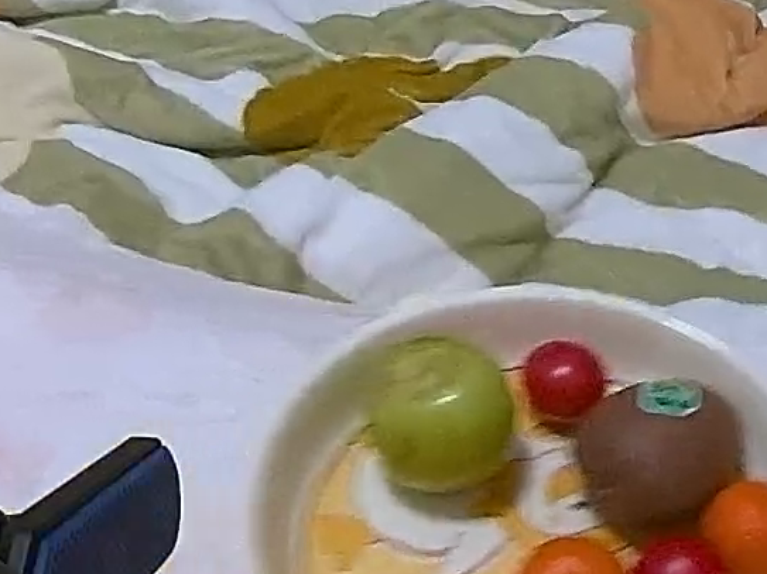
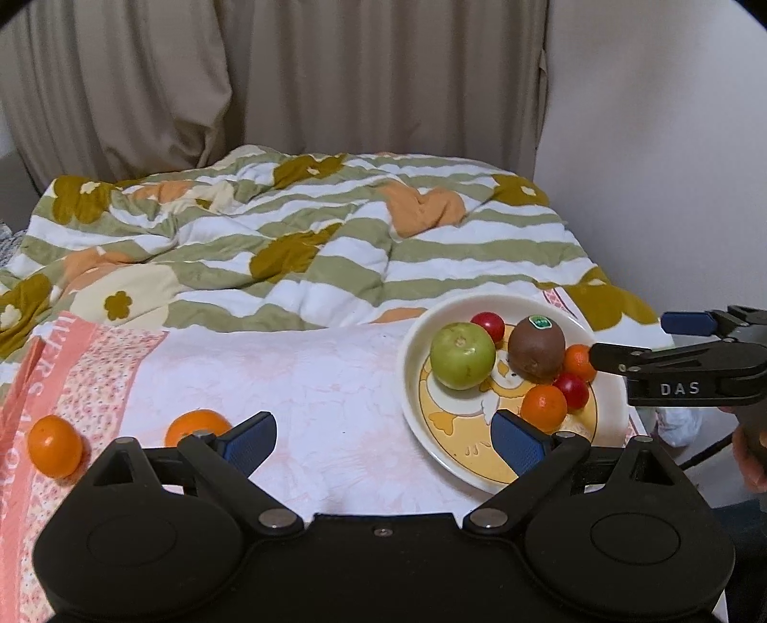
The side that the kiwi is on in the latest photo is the right.
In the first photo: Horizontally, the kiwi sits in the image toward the right.
